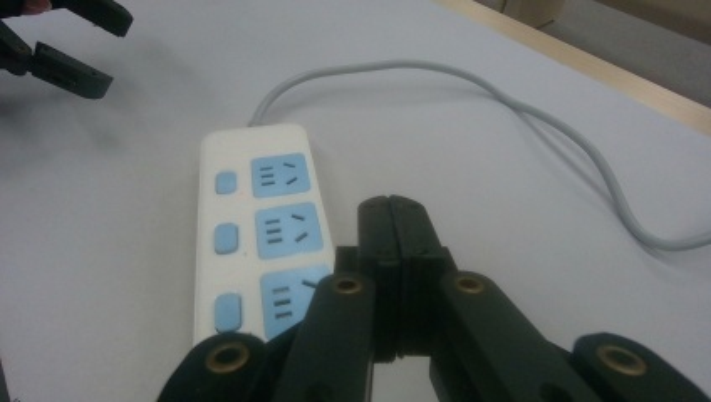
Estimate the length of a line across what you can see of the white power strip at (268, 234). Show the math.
True size ≈ 7.1 cm
Opposite edges: (199, 232), (329, 236)
Apparent size = √((329 - 199)² + (236 - 232)²) = 130 px
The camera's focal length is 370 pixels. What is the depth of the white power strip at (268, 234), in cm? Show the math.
Distance = focal length · true size / apparent size = 370 · 7.1 / 130 = 20.2 cm
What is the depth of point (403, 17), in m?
0.433
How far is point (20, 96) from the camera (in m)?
0.302
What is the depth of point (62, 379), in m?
0.174
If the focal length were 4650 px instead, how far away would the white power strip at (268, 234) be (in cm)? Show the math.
Distance = focal length · true size / apparent size = 4650 · 7.1 / 130 = 254.0 cm
